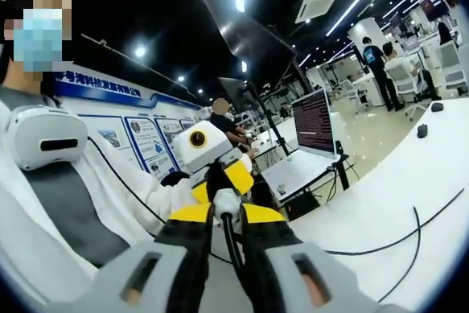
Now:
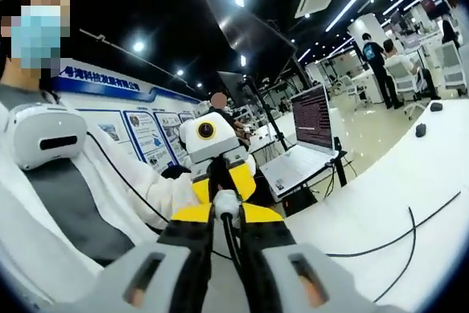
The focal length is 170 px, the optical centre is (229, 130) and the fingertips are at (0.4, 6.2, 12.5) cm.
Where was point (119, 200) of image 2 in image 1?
[119, 206]
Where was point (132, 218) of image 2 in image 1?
[132, 224]
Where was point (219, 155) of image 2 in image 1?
[215, 160]
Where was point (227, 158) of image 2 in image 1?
[223, 161]
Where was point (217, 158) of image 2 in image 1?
[214, 163]
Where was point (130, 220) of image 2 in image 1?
[130, 226]
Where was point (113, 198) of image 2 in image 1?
[112, 203]
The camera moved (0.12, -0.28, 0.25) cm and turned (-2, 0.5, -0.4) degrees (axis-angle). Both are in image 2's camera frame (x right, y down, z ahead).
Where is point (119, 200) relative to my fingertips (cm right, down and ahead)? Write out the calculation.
In image 1: (119, 206)
Lens distortion: too large to triangulate
Depth ≈ 25.4 cm
Right of the camera ≈ -21.1 cm
Down from the camera ≈ 13.5 cm
Offset = (right, down, depth) - fingertips = (-21.1, 13.5, 25.4) - (0.4, 6.2, 12.5) = (-21.5, 7.3, 12.9) cm
Between the fingers? no
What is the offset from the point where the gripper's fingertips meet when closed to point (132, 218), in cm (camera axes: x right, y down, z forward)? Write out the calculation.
In image 1: (132, 224)
Lens distortion: too large to triangulate
Depth ≈ 25.0 cm
Right of the camera ≈ -18.4 cm
Down from the camera ≈ 16.7 cm
Offset = (right, down, depth) - fingertips = (-18.4, 16.7, 25.0) - (0.4, 6.2, 12.5) = (-18.8, 10.5, 12.5) cm
Between the fingers? no
